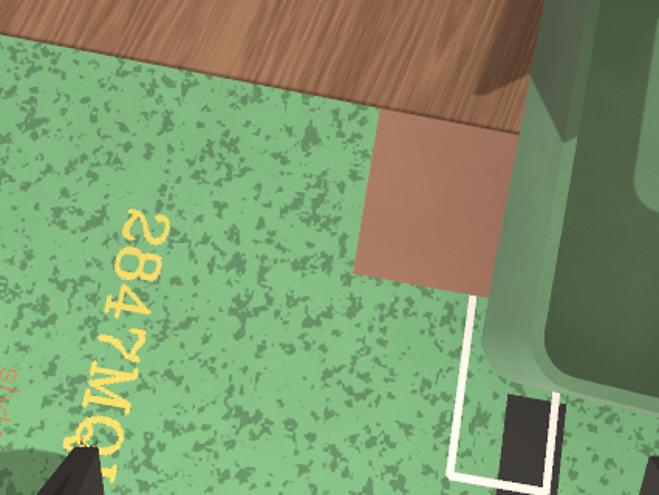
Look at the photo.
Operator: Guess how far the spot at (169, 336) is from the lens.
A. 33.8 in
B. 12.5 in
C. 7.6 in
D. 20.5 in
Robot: C
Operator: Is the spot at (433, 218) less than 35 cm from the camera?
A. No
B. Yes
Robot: B
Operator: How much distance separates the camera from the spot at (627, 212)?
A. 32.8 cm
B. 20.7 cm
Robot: B
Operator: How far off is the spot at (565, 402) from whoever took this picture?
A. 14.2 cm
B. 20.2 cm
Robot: B
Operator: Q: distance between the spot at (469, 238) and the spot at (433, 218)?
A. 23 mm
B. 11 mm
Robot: B
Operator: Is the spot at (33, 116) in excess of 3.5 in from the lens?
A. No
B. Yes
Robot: B
